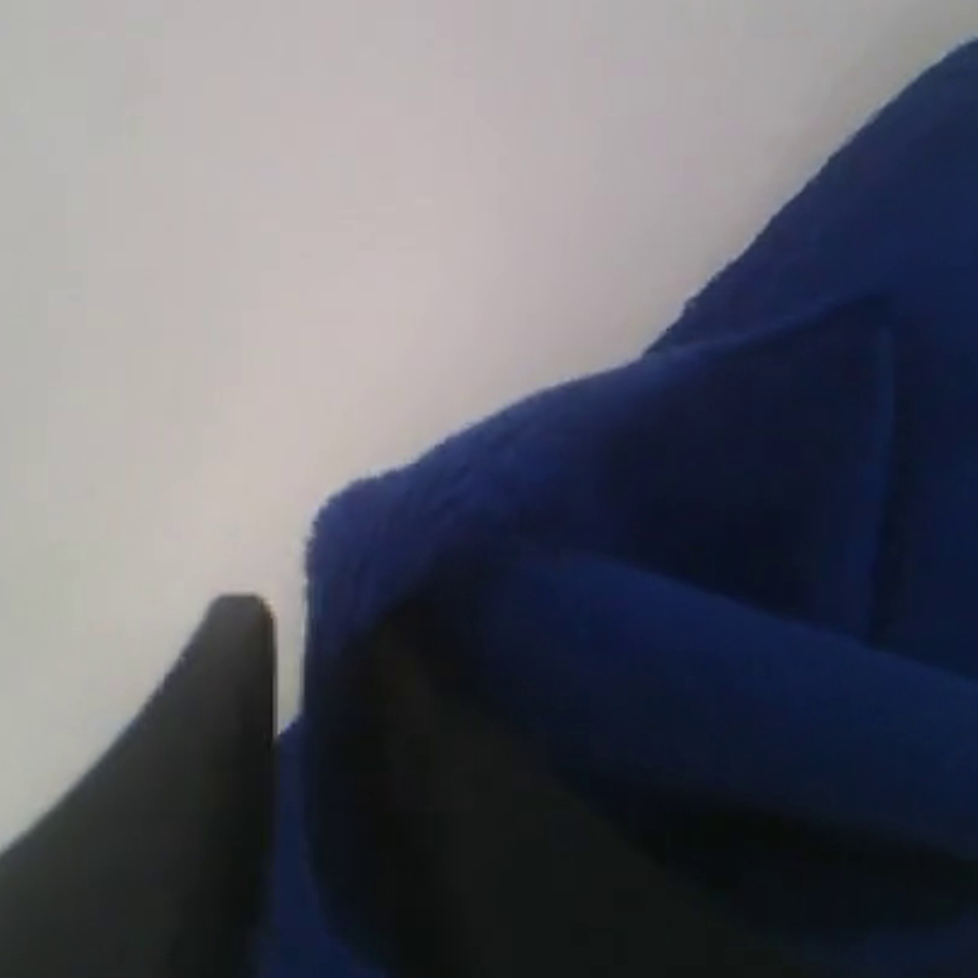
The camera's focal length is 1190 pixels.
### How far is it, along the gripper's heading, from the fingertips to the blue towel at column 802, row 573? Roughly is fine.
Around 4 centimetres to go.

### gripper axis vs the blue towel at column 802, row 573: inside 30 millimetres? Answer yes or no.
no

